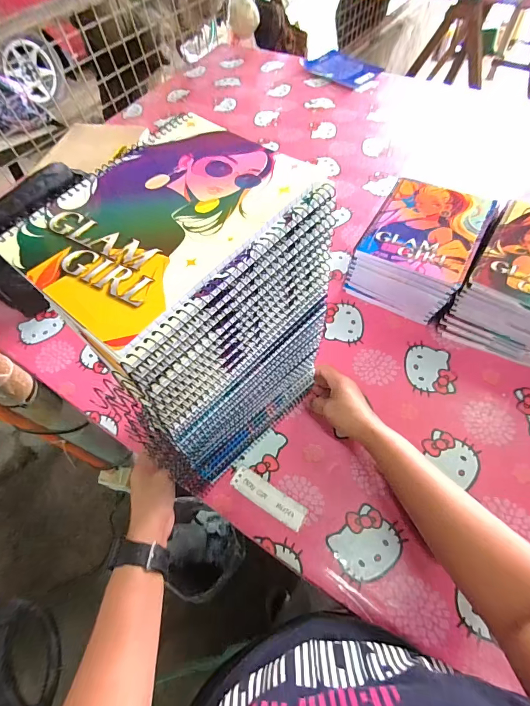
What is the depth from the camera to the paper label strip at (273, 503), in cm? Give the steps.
Edges: (233, 473), (303, 522)
Actual size parallel to the image plane ~ 11.4 cm
Apparent size = sqrt((303 - 233)**2 + (522 - 473)**2) = 85 px
Focal length ~ 350 px
Distance from the camera = focal length * actual size / apparent size = 350 * 11.4 / 85 = 46.9 cm
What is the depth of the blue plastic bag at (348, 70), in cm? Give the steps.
Edges: (306, 60), (369, 81)
Actual size parallel to the image plane ~ 20.2 cm
Apparent size = sqrt((369 - 306)**2 + (81 - 60)**2) = 66 px
Distance from the camera = focal length * actual size / apparent size = 350 * 20.2 / 66 = 107.1 cm
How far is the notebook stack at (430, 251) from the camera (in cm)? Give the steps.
Edges: (446, 188), (388, 310)
Actual size parallel to the image plane ~ 22.9 cm
Apparent size = sqrt((446 - 388)**2 + (310 - 188)**2) = 135 px
Distance from the camera = focal length * actual size / apparent size = 350 * 22.9 / 135 = 59.4 cm
